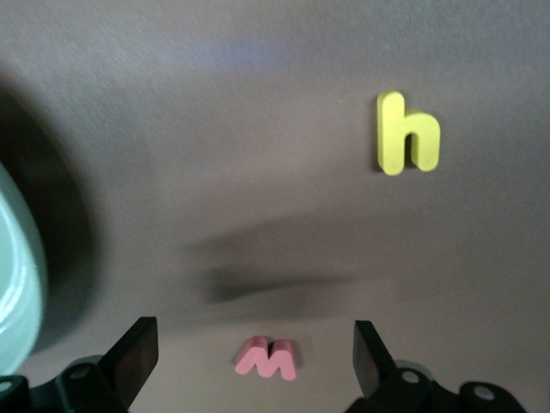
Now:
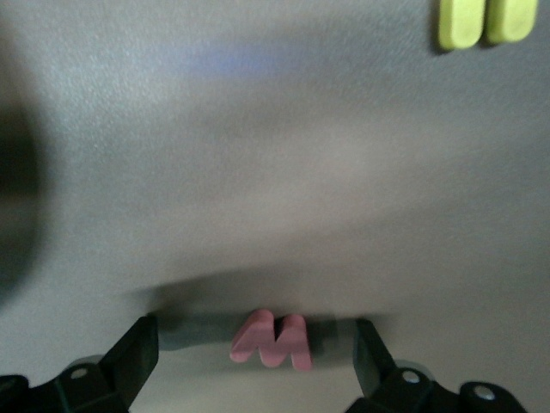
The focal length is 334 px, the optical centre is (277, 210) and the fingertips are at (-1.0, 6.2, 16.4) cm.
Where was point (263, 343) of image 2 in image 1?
[259, 361]
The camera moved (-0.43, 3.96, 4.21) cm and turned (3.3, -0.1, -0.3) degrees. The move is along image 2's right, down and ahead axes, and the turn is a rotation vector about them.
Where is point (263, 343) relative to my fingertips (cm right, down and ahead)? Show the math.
Match in image 1: (259, 361)
Lens distortion: small
Corrected for the turn = (259, 361) rotated by (-3.3, 0.1, 0.3) degrees = (258, 385)
Parallax in y = 385 - 343 = 42 px
Pixels from centre = 385 - 210 = 175 px
Depth = (focal length * move down - pixels from centre * move ahead) / parallax = (334 * 3.96 - 175 * 4.21) / 42 = (1322.64 - 736.75) / 42 = 585.89 / 42 = 13.9 cm
Right of the camera = (x - centre x) * depth / focal length = (263 - 277) * 13.9 / 334 = -0.6 cm
Down from the camera = (y - centre y) * depth / focal length = (343 - 210) * 13.9 / 334 = 5.5 cm
From the fingertips = (right, down, depth) - fingertips = (-0.6, 5.5, 13.9) - (-1.0, 6.2, 16.4) = (0.4, -0.7, -2.5) cm
Between the fingers? yes
